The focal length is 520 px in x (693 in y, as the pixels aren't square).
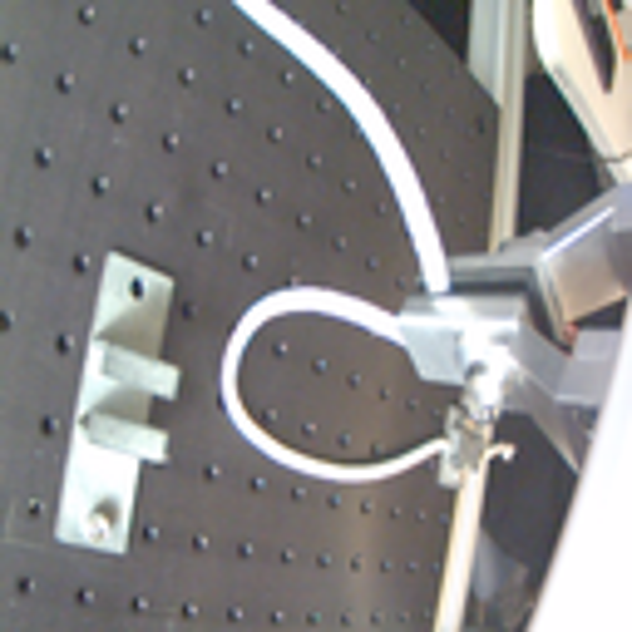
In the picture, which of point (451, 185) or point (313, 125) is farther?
point (451, 185)

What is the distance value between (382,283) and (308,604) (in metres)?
0.14

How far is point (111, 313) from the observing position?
7.82 inches

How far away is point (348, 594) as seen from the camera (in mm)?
280

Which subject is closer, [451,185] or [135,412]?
[135,412]

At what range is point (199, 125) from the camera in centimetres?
22.6

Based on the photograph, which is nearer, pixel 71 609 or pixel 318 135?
pixel 71 609

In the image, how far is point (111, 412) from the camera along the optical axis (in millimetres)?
198

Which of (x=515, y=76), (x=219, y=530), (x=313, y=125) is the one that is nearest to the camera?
(x=219, y=530)

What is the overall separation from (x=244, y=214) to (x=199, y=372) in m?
0.06

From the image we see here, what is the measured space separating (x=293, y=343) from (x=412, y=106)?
143 mm

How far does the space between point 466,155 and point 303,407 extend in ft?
0.62

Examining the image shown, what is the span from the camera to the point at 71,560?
188 mm

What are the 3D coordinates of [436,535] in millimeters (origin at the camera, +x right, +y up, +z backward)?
(84, -111, -328)

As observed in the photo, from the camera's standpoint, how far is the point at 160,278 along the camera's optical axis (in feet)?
0.69

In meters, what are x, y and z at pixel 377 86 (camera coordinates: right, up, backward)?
(0.039, 0.102, -0.295)

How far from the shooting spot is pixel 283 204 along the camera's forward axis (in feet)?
0.83

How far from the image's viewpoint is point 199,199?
226 millimetres

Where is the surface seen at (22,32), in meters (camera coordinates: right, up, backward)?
(-0.116, 0.085, -0.176)

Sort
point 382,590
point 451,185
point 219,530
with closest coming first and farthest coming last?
point 219,530 → point 382,590 → point 451,185

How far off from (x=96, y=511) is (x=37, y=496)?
25 mm

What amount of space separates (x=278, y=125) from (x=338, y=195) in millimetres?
44

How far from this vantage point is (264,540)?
24.5 cm
